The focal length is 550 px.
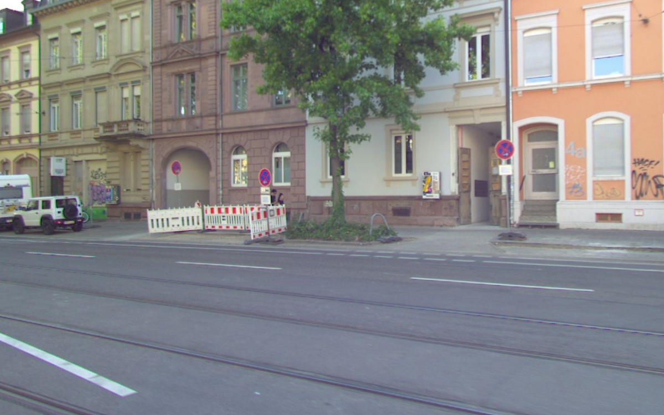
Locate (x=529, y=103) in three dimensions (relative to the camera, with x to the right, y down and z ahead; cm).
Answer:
(711, -362, 1946)

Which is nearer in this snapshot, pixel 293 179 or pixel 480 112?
pixel 480 112

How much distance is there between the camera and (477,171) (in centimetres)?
2328

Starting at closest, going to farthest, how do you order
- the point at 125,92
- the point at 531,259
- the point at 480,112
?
the point at 531,259 → the point at 480,112 → the point at 125,92

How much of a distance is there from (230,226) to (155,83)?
37.9 feet

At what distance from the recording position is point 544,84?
62.4 ft

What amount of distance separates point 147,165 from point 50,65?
11447mm

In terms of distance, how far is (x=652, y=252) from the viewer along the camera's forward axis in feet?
46.3

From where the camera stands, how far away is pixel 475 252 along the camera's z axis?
15.0 meters

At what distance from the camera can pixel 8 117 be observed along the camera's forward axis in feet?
125

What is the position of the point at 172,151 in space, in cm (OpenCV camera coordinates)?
(-835, -290, 2940)

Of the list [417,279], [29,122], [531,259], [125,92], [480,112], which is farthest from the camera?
[29,122]

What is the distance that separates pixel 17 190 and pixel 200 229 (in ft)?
38.1

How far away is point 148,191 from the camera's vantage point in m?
30.3

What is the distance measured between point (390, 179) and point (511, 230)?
5.39 metres

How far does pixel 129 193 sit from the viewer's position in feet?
102

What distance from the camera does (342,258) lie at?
547 inches

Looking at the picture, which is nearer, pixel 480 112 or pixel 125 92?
pixel 480 112

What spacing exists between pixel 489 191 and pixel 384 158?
221 inches

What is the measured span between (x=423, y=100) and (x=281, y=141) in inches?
284

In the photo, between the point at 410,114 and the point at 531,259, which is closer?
the point at 531,259

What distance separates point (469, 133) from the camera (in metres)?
22.4

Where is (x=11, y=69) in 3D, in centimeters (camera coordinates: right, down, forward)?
(-2143, -902, 3774)
